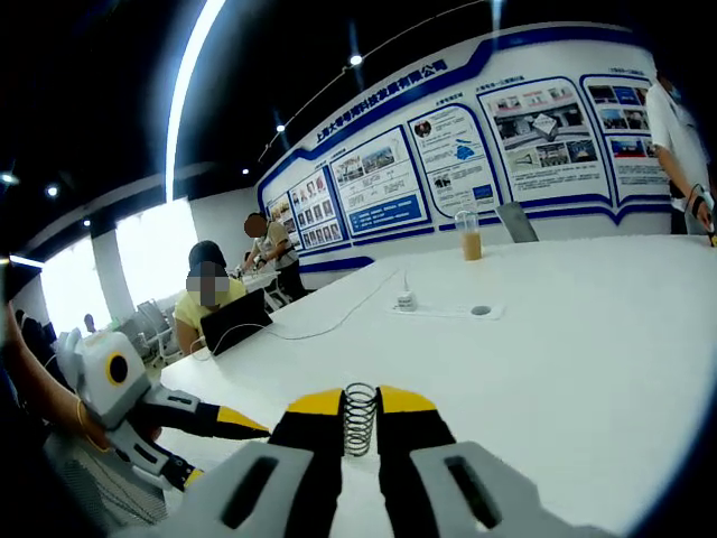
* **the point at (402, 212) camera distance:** 244 centimeters
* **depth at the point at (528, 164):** 140 centimeters
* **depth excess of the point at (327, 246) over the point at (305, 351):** 304 centimeters
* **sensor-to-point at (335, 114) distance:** 246 centimeters
